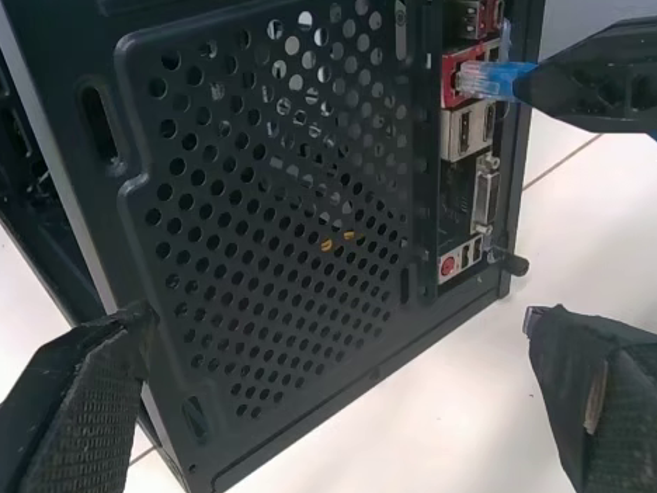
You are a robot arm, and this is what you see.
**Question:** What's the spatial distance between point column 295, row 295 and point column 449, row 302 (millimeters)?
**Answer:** 100 mm

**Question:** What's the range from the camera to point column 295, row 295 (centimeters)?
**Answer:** 19.5 cm

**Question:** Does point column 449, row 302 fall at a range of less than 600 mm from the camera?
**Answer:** yes

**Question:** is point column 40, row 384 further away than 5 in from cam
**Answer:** no

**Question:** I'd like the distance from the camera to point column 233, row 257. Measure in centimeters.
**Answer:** 17.1 cm

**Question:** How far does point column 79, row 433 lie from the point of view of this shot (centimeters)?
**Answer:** 6.7 cm

